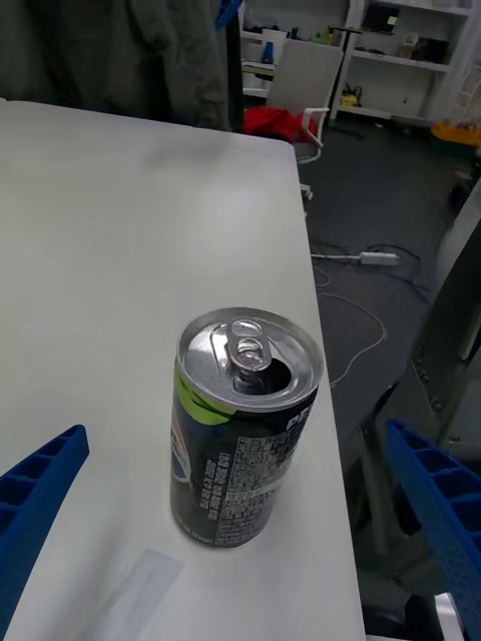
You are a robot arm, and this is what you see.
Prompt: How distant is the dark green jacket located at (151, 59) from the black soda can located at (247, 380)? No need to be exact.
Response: 37 inches.

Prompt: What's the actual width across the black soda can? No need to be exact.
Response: 2 inches.

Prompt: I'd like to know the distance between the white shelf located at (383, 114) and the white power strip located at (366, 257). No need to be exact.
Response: 136 inches.

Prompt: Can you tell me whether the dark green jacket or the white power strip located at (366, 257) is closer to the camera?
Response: The dark green jacket.

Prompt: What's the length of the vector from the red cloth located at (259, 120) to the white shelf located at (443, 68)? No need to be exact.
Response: 124 inches.

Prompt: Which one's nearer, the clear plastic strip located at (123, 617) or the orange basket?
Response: The clear plastic strip.

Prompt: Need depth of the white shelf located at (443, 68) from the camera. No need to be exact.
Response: 165 inches.

